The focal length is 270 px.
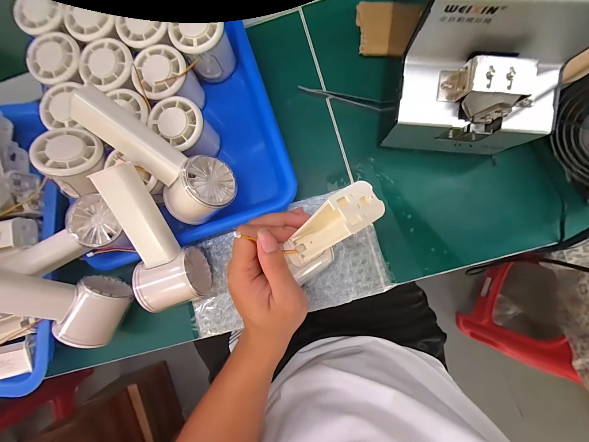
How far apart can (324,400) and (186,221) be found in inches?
10.00

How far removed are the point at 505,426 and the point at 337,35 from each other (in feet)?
4.34

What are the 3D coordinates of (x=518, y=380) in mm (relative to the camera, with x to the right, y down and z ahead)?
(795, 566, 945)

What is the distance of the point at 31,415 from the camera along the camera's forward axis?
83.0 cm

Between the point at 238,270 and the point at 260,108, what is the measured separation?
18.4 centimetres

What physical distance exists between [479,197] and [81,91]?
398 millimetres

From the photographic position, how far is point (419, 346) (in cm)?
41.7

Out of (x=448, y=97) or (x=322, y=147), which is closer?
(x=448, y=97)

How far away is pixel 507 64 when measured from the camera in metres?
0.20

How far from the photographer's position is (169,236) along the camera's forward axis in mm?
270

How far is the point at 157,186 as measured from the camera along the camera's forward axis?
10.60 inches

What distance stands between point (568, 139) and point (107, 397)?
114.8cm

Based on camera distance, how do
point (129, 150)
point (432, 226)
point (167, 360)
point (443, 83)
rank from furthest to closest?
point (167, 360)
point (432, 226)
point (129, 150)
point (443, 83)

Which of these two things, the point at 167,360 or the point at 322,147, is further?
the point at 167,360

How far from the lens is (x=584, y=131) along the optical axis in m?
0.25

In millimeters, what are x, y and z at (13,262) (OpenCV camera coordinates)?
(-278, 41, 264)

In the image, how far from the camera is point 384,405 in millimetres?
263

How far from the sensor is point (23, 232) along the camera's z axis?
291 mm

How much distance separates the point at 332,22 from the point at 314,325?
0.46 metres

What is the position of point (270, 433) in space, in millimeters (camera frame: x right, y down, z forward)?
(-30, 270, 339)

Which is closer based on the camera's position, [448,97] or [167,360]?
[448,97]

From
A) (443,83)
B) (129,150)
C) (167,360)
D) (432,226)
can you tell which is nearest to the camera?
(443,83)

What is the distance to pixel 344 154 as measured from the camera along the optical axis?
310 mm
